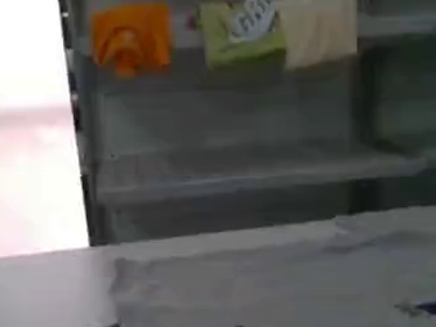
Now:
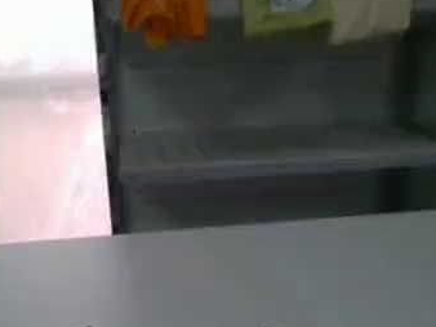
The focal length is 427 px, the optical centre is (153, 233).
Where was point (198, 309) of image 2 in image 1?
[146, 307]
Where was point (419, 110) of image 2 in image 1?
[379, 126]
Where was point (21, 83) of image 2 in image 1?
[4, 112]
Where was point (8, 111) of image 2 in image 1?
out of view
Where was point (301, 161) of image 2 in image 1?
[266, 177]
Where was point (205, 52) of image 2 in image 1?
[176, 79]
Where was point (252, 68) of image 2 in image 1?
[221, 93]
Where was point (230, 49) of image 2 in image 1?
[199, 76]
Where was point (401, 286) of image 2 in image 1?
[324, 281]
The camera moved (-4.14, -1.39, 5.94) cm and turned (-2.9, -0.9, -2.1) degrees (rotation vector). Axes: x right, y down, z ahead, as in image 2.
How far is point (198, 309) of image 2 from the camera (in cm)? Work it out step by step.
In image 1: (146, 307)
Lens distortion: small
With the camera's turn undone = (146, 307) rotated by (2.9, 0.9, 2.1) degrees = (150, 285)
Parallax in x = 150 − 198 = -48 px
Pixels from centre = 150 − 153 = -3 px
Depth = (focal length × move right − pixels from centre × move ahead) / parallax = (427 × (-4.14) − (-3) × 5.94) / (-48) = (-1767.78 − (-17.82)) / (-48) = -1749.96 / (-48) = 36.5 cm
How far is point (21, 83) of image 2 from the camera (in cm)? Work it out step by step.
In image 1: (4, 112)
Lens distortion: small
With the camera's turn undone = (4, 112) rotated by (2.9, 0.9, 2.1) degrees = (14, 84)
Parallax in x = 14 − 21 = -7 px, too small to triangulate
Estimated depth ≈ 147.3 cm
